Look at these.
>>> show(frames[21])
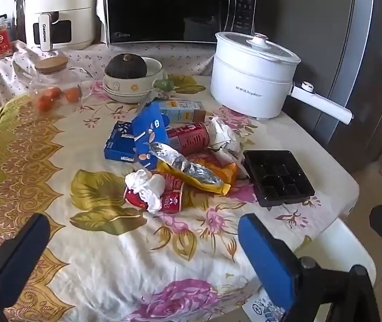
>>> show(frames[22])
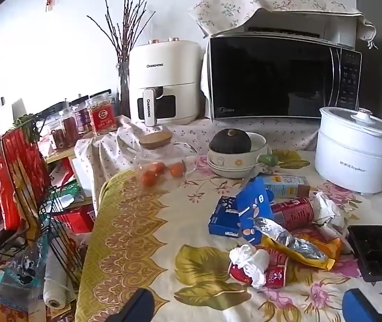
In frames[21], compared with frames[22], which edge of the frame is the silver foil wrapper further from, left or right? Right.
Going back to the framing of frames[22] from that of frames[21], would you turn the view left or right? Left.
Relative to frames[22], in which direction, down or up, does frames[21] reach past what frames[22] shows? Down.
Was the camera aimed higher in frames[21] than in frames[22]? No.
